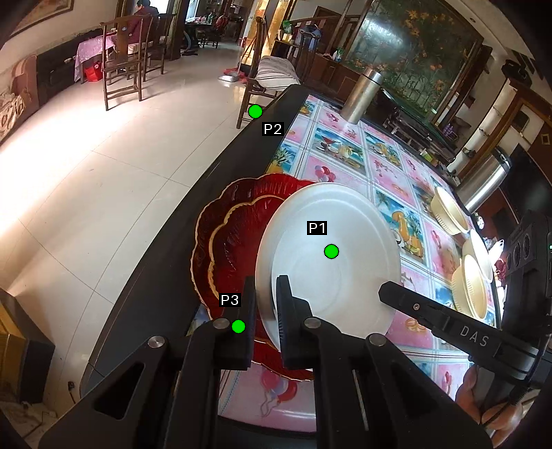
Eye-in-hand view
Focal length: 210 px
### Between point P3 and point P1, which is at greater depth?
point P1

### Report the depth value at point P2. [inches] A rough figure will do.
78

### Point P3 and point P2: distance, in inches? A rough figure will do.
90

